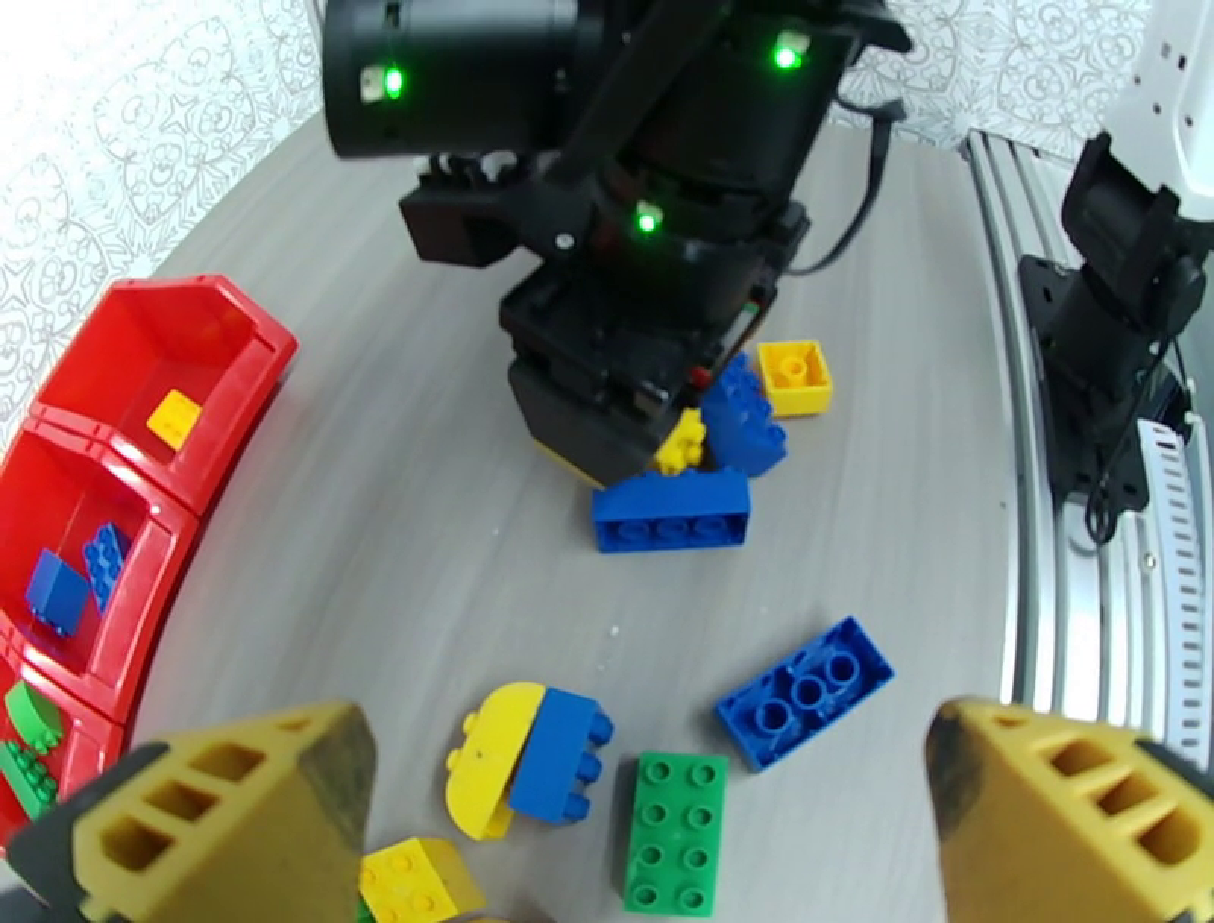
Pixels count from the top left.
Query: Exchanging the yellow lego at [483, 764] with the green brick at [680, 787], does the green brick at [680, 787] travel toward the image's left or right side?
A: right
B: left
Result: B
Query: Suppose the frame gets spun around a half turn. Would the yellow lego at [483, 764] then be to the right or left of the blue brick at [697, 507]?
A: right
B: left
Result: A
